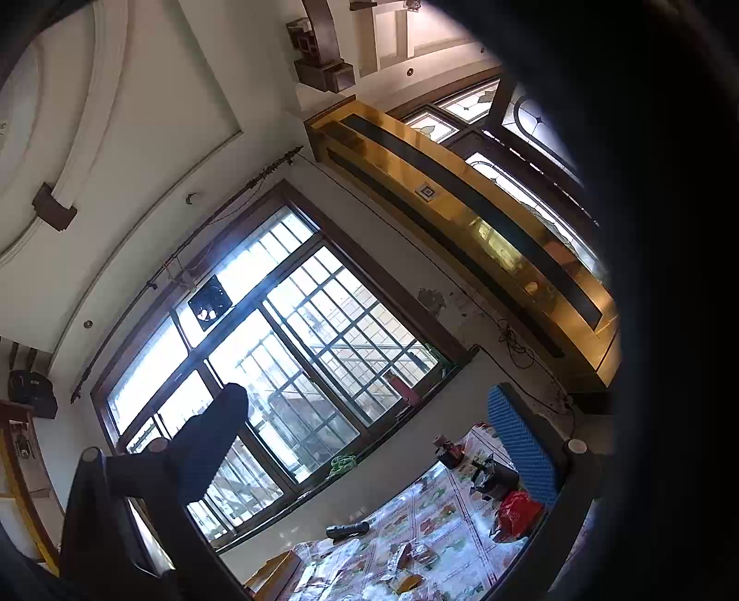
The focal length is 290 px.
the surface at column 414, row 148 depth from viewpoint	1.48 meters.
the surface at column 493, row 104 distance to camera	1.77 meters.
the surface at column 468, row 242 depth from viewpoint	1.32 meters.
the surface at column 388, row 280 range from camera	1.64 meters.
depth at the surface at column 285, row 226	1.96 meters.
more remote of the surface at column 349, row 79 and the surface at column 539, row 117	The surface at column 539, row 117.
line length the surface at column 468, row 242 to the surface at column 539, row 117	1.41 meters.
